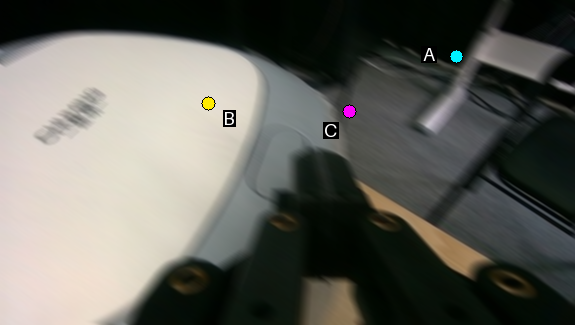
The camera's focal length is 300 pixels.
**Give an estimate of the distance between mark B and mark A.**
2.03 m

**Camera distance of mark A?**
1.77 m

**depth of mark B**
0.15 m

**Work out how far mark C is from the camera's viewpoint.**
1.53 m

